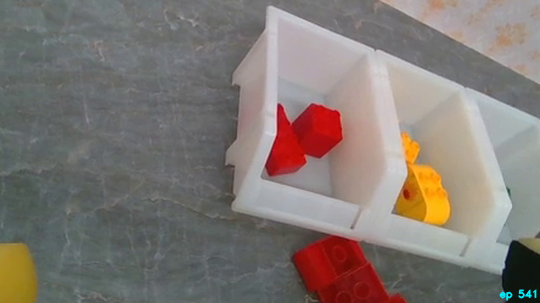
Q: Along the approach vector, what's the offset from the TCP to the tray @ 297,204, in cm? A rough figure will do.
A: 23
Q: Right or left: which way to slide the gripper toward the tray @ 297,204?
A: right
